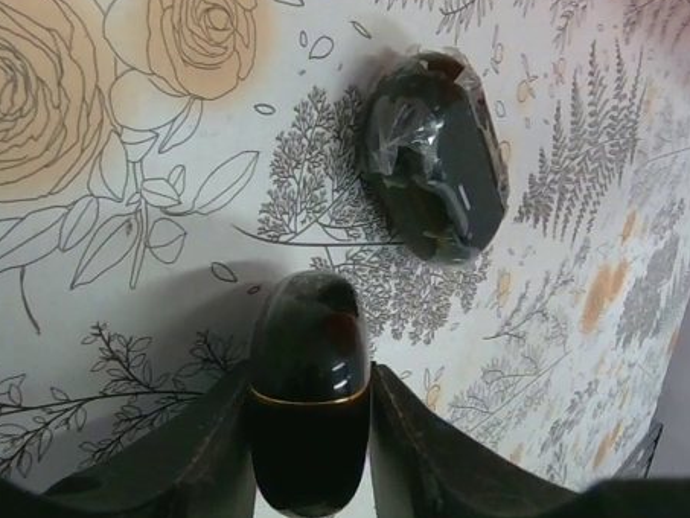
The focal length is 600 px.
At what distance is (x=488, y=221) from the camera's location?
0.578ft

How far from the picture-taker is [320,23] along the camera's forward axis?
0.141 metres

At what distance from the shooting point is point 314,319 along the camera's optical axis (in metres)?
0.115

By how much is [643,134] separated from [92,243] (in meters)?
0.351

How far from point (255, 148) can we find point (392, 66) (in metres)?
0.052

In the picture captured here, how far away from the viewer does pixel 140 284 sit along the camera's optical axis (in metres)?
0.118

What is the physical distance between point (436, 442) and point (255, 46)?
8.7 cm

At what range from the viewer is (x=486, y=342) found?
0.263 meters

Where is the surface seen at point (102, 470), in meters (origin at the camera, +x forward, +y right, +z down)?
(0.076, -0.032, 0.028)

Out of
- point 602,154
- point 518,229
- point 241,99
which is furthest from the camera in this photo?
point 602,154

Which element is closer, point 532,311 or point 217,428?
point 217,428

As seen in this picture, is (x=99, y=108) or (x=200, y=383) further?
(x=200, y=383)

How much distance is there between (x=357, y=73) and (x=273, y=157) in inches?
1.34

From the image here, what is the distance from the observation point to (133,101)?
0.108m

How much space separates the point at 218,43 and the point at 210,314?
0.188 feet

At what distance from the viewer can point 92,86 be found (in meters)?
0.102

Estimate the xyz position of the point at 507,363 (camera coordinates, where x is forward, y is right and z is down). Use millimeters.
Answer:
(290, 79, 51)

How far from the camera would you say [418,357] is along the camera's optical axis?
217 mm

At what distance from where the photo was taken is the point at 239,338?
143mm

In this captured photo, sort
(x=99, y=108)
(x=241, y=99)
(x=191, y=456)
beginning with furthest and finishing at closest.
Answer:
(x=241, y=99)
(x=99, y=108)
(x=191, y=456)

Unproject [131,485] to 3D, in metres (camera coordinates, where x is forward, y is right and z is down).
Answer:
(0.070, -0.026, 0.028)

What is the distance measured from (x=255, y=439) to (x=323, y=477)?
0.052ft

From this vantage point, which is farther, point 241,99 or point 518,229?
point 518,229
